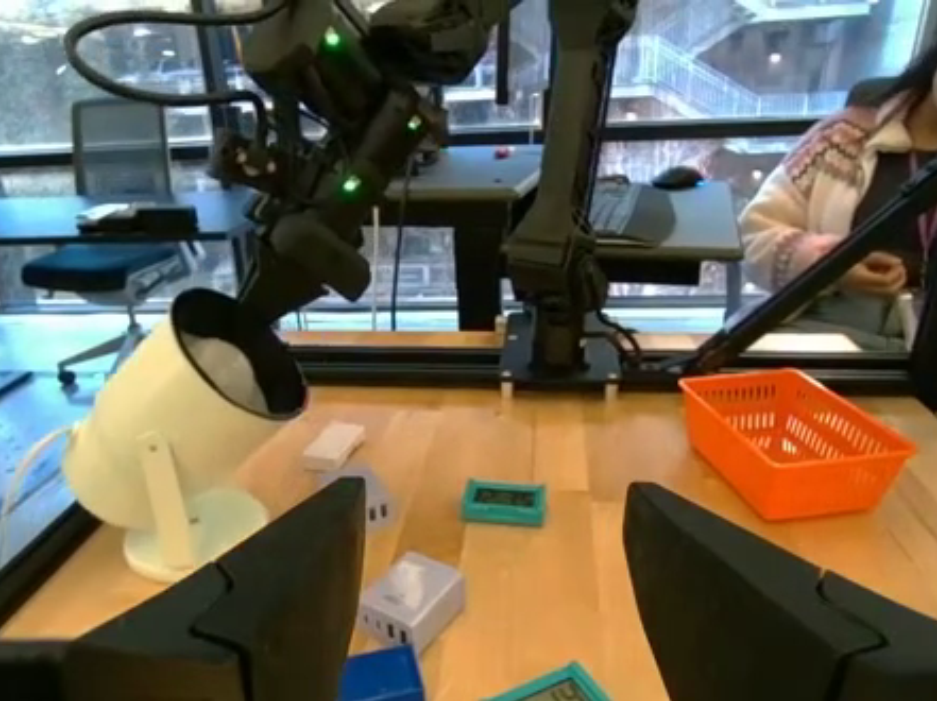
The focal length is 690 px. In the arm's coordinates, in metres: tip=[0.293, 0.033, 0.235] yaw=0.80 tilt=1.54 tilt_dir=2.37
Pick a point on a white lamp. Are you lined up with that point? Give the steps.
White lamp: at (202, 394)
Going straight down, the gripper lands: below the image
Gap right in the image ≈ -0.147 m
Gap up in the image ≈ 0.284 m
Image right, in the arm's axes = (cos(yaw), sin(yaw)) = (cos(0.80), sin(0.80)) = (0.697, 0.717)
Image up, in the arm's axes = (-sin(yaw), cos(yaw)) = (-0.717, 0.697)
Move = gap right × image right + gap up × image up = -0.147 × (0.697, 0.717) + 0.284 × (-0.717, 0.697) = (-0.306, 0.093) m
New position = tip + move = (0.293, 0.033) + (-0.306, 0.093) = (-0.013, 0.126) m
Length of the move = √((-0.306)² + 0.093²) = 0.320 m
Lined up (within 0.02 m)? 0.320 ≥ 0.02, so no
